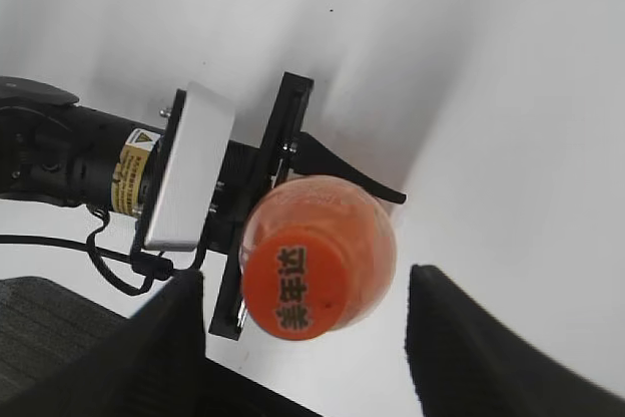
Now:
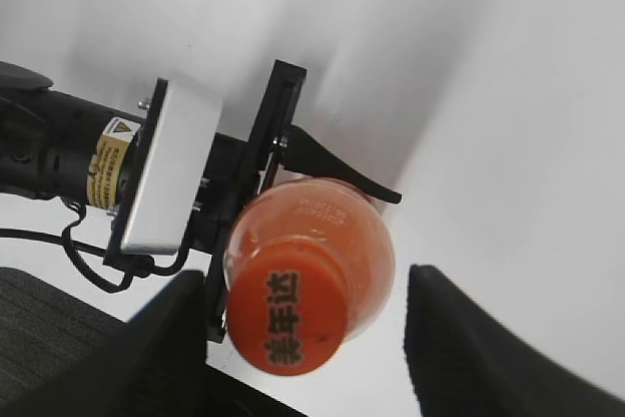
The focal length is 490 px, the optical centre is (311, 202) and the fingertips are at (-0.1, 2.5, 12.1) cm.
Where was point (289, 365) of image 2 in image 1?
[299, 330]
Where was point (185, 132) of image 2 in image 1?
[203, 137]
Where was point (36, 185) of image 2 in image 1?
[64, 193]
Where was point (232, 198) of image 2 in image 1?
[246, 201]
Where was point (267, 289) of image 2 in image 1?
[278, 262]
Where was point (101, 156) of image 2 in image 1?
[124, 164]
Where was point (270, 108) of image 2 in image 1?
[280, 117]
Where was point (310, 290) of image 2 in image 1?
[316, 263]
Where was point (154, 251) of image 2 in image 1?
[175, 246]
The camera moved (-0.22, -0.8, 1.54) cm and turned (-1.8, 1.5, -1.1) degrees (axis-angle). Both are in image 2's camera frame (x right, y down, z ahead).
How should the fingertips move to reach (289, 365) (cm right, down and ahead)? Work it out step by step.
Match in image 1: (299, 330)
Lens distortion: small
With the camera's turn undone = (299, 330) rotated by (1.8, -1.5, 1.1) degrees = (284, 313)
Disparity in y = 313 − 365 = -52 px
Pixels from centre = 313 − 202 = 111 px
Depth = (focal length × move down − pixels from centre × move ahead) ÷ disparity = (490 × (-0.8) − 111 × 1.54) ÷ (-52) = (-392 − 170.94) ÷ (-52) = -562.94 ÷ (-52) = 10.8 cm
Right of the camera = (x − centre x) × depth ÷ focal length = (289 − 311) × 10.8 ÷ 490 = -0.5 cm
Down from the camera = (y − centre y) × depth ÷ focal length = (365 − 202) × 10.8 ÷ 490 = 3.6 cm
From the fingertips = (right, down, depth) − fingertips = (-0.5, 3.6, 10.8) − (-0.1, 2.5, 12.1) = (-0.4, 1.1, -1.3) cm
Would closing now pinch that exact spot? yes
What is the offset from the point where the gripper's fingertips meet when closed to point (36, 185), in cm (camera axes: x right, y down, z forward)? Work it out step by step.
Match in image 1: (64, 193)
Lens distortion: small
With the camera's turn undone = (64, 193) rotated by (1.8, -1.5, 1.1) degrees = (48, 172)
Disparity in y = 172 − 185 = -13 px
Pixels from centre = 172 − 202 = -30 px
Depth = (focal length × move down − pixels from centre × move ahead) ÷ disparity = (490 × (-0.8) − (-30) × 1.54) ÷ (-13) = (-392 − (-46.2)) ÷ (-13) = -345.8 ÷ (-13) = 26.6 cm
Right of the camera = (x − centre x) × depth ÷ focal length = (36 − 311) × 26.6 ÷ 490 = -14.9 cm
Down from the camera = (y − centre y) × depth ÷ focal length = (185 − 202) × 26.6 ÷ 490 = -0.9 cm
From the fingertips = (right, down, depth) − fingertips = (-14.9, -0.9, 26.6) − (-0.1, 2.5, 12.1) = (-14.8, -3.4, 14.5) cm
Would closing now pinch that exact spot? no
